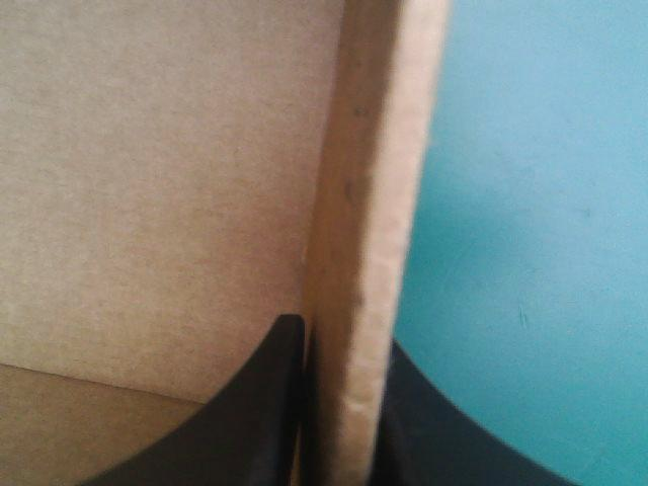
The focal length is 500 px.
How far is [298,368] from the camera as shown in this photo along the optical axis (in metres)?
0.103

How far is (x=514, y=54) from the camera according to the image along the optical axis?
14.5 cm

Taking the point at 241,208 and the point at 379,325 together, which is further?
the point at 241,208

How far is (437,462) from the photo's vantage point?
65 millimetres

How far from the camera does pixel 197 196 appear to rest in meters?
0.158

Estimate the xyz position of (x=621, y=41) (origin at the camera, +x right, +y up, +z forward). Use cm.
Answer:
(8.4, 5.0, 14.1)

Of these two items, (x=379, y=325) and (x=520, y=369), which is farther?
(x=520, y=369)

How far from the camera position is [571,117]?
14.7 centimetres

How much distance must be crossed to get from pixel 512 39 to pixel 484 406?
11.8 cm

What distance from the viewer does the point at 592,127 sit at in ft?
0.483

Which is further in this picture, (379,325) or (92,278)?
(92,278)

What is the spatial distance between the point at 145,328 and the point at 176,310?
0.012m

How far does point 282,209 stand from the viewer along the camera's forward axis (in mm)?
158

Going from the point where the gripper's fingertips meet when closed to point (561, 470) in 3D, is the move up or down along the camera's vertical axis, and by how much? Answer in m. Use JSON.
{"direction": "down", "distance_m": 0.054}

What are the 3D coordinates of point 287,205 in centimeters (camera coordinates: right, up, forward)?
(-1.1, 0.5, 15.7)

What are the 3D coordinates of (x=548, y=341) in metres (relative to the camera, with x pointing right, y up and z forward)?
(0.073, -0.040, 0.163)

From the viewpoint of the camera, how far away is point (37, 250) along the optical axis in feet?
0.533

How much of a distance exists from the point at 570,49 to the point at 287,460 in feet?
0.429

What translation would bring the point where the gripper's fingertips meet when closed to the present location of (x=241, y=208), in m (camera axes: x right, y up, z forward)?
(-0.027, 0.036, 0.036)

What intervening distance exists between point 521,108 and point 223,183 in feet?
0.304

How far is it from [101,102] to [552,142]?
13.6 centimetres

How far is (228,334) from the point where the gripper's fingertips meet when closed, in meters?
0.052

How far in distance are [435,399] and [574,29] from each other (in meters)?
0.114

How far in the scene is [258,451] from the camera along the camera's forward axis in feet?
0.218

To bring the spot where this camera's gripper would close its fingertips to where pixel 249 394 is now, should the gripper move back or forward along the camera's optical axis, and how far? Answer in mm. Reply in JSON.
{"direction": "back", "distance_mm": 39}
